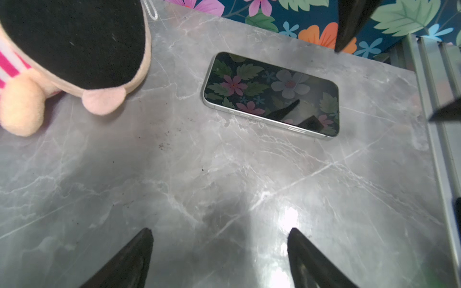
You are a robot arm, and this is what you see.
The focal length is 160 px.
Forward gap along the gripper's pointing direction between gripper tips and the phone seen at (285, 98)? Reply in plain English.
The along-axis distance from the fingertips to the phone seen at (285, 98) works out to 114 millimetres.
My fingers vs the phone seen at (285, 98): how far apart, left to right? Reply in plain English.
The sideways correction needed to align the end effector with the phone seen at (285, 98) is 72 millimetres to the right.
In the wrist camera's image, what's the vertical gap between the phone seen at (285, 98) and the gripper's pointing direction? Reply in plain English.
In the eye-in-hand camera, the up/down gap between the gripper's aim and the phone seen at (285, 98) is 53 millimetres up.
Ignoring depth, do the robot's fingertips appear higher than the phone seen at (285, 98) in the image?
No.
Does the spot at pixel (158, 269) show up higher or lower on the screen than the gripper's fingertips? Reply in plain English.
The spot at pixel (158, 269) is lower in the camera image.
